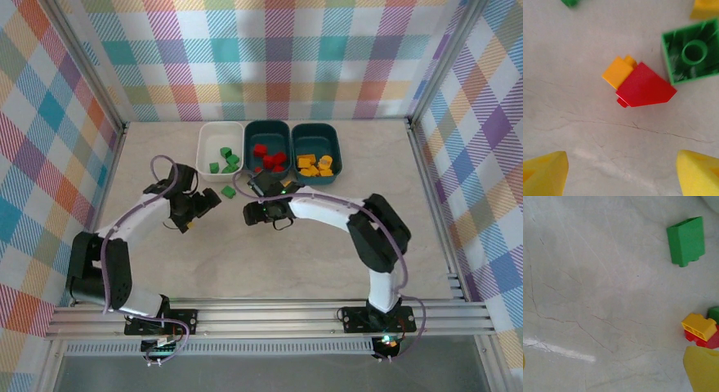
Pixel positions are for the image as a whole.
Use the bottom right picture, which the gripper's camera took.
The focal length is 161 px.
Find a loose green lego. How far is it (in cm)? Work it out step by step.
Pixel: (685, 241)
Endpoints: (668, 245), (704, 239)
Apparent size = √((704 − 668)² + (245 − 239)²) = 36 px
True size ≈ 3.5 cm
Distance from the camera = focal length × true size ÷ apparent size = 161 × 3.5 ÷ 36 = 15.7 cm
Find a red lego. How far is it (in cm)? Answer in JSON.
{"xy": [714, 341], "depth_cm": 19.2}
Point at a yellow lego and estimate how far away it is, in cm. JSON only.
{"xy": [698, 325], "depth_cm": 19.0}
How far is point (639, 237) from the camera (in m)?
0.15
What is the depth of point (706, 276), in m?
0.20
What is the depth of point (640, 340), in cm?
18.9
